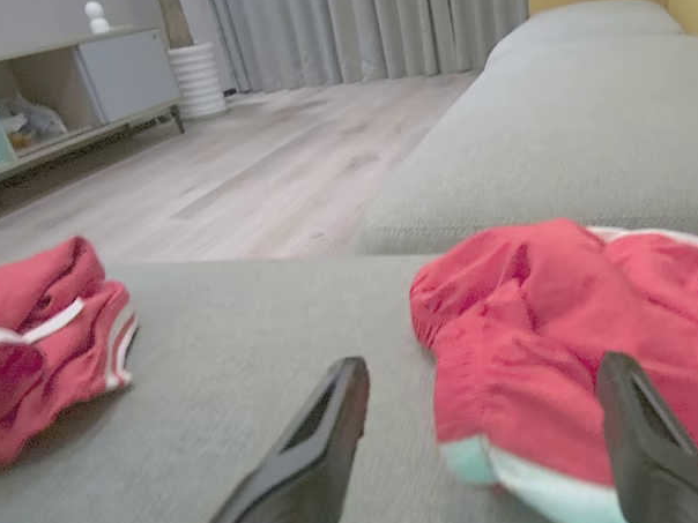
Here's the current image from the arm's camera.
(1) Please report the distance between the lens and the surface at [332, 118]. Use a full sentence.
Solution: The distance from the camera to the surface at [332, 118] is 2849 millimetres.
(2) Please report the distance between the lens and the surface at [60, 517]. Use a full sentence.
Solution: The distance from the camera to the surface at [60, 517] is 236 millimetres.
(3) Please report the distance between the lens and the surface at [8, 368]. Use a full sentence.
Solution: The distance from the camera to the surface at [8, 368] is 278 millimetres.
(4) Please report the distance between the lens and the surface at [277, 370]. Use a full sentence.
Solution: The distance from the camera to the surface at [277, 370] is 293 millimetres.
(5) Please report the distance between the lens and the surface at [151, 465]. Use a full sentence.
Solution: The distance from the camera to the surface at [151, 465] is 250 millimetres.
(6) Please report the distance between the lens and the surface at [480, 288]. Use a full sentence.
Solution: The distance from the camera to the surface at [480, 288] is 244 millimetres.
